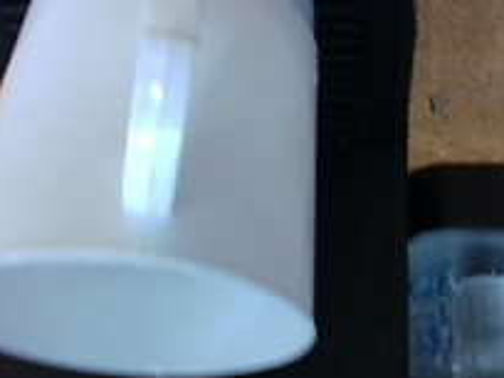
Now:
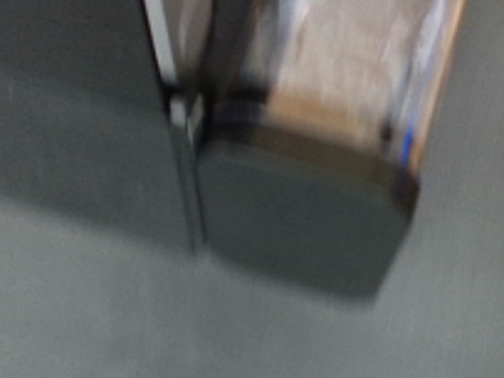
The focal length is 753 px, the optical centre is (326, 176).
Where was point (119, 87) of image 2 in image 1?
out of view
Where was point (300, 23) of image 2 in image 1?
out of view
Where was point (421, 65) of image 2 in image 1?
out of view
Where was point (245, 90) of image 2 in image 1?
out of view
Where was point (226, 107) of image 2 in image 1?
out of view
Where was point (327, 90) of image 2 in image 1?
out of view
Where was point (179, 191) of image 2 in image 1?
out of view
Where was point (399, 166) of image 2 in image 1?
out of view
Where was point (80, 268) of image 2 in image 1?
out of view
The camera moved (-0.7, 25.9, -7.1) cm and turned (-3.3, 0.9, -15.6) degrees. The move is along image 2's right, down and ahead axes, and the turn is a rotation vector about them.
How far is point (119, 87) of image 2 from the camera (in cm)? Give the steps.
Same point in image 1: out of view, so can't triangulate
Depth ~ 22.6 cm
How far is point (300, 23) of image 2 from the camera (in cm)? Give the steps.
Same point in image 1: out of view, so can't triangulate
Depth ~ 27.4 cm
